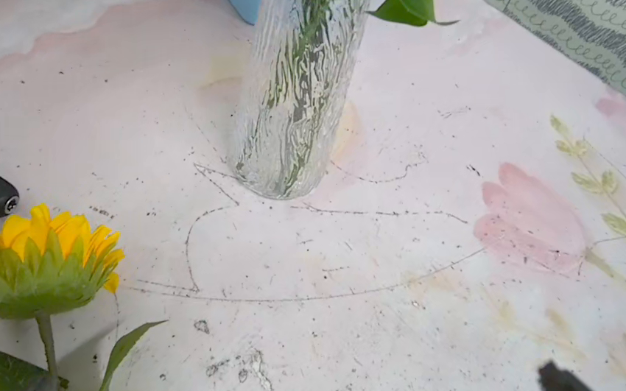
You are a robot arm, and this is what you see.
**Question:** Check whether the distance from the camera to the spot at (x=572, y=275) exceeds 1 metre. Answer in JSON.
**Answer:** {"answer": false}

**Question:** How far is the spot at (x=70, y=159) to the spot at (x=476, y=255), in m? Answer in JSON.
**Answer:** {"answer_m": 0.334}

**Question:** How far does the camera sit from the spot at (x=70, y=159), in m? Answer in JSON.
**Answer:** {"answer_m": 0.383}

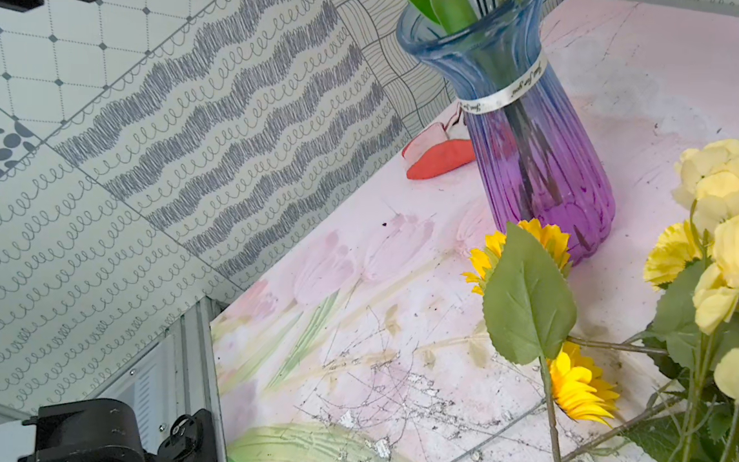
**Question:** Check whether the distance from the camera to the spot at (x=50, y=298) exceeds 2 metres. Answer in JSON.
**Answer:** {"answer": false}

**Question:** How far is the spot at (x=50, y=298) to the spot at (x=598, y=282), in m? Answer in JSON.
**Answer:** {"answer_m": 0.677}

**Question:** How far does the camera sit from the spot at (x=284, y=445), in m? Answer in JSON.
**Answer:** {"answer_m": 0.440}

